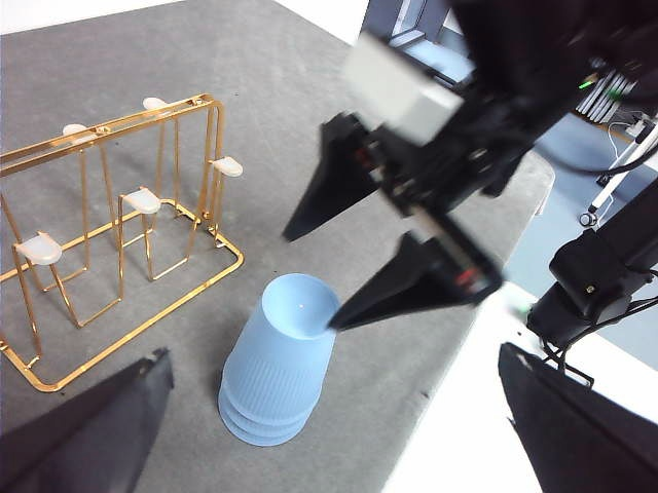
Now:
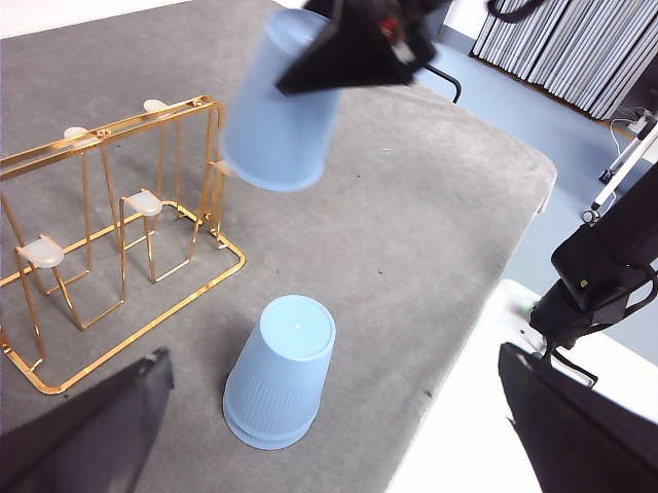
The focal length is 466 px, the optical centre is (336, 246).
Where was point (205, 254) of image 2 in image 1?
[203, 252]
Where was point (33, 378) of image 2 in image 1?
[29, 375]
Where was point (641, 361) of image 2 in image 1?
[637, 363]
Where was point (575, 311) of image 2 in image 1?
[573, 314]
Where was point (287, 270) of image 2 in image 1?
[285, 270]
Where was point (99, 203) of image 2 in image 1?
[97, 201]
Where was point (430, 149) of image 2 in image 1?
hidden
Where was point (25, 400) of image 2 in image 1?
[21, 397]
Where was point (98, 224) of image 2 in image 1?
[96, 221]
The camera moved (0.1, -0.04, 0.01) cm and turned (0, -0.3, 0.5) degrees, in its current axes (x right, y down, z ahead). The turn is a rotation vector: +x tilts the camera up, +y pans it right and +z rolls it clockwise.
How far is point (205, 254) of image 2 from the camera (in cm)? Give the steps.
In image 1: (203, 252)
Lens distortion: small
Corrected for the turn = (203, 252) rotated by (0, 0.3, -0.5) degrees = (206, 253)
Shift in x = 206 - 205 = 1 px, too small to triangulate
Depth by eye ≈ 52.8 cm
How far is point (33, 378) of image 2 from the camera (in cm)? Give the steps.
In image 1: (29, 375)
Lens distortion: small
Corrected for the turn = (29, 375) rotated by (0, 0.3, -0.5) degrees = (34, 377)
Shift in x = 34 - 33 = 1 px, too small to triangulate
Depth by eye ≈ 38.8 cm
